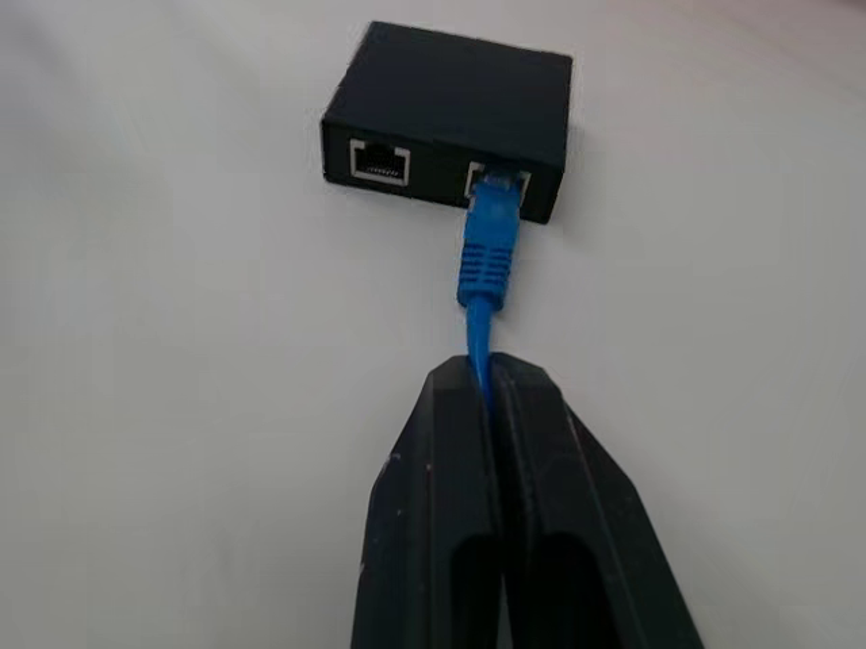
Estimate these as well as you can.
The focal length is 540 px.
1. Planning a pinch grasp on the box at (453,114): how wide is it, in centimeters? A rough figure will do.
6 cm.
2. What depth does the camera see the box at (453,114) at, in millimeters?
127 mm.
